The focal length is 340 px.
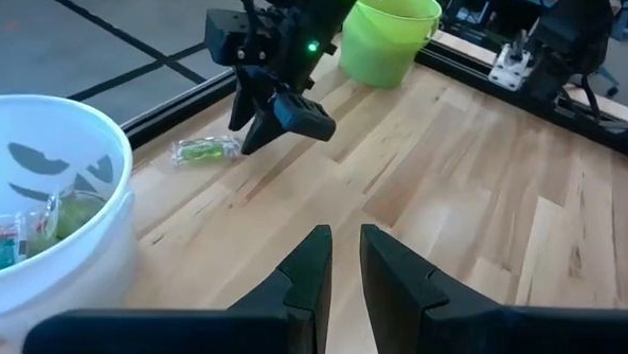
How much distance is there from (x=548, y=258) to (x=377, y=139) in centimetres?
23.5

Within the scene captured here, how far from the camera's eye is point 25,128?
0.815ft

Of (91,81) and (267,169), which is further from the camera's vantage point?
(91,81)

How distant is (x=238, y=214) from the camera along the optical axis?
1.109 feet

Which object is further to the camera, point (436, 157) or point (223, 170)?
point (436, 157)

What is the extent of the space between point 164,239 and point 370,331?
196mm

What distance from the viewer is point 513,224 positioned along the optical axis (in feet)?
1.270

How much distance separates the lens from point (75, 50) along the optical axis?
2002 mm

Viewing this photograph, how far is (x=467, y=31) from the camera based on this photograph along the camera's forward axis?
241.8 centimetres

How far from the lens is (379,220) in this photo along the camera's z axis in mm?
361

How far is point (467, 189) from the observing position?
0.416 meters

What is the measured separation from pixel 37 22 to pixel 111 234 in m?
2.689

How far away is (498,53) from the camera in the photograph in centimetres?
68.4

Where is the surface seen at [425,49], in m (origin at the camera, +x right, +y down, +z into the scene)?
(0.205, -0.235, 0.631)

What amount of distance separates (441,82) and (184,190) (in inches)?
18.18

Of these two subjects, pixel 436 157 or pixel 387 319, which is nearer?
pixel 387 319

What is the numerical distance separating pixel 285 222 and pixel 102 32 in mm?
2454

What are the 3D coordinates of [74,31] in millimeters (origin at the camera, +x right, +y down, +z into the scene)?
(-1486, -903, 2137)

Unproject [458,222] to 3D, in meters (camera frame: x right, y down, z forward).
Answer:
(0.160, 0.050, 0.377)

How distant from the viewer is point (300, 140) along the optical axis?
1.403 feet

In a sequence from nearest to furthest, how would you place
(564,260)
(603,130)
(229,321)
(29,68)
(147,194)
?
(229,321), (147,194), (564,260), (603,130), (29,68)

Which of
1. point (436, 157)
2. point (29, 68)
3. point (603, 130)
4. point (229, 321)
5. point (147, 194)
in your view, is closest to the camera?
point (229, 321)

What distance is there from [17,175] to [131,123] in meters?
0.132
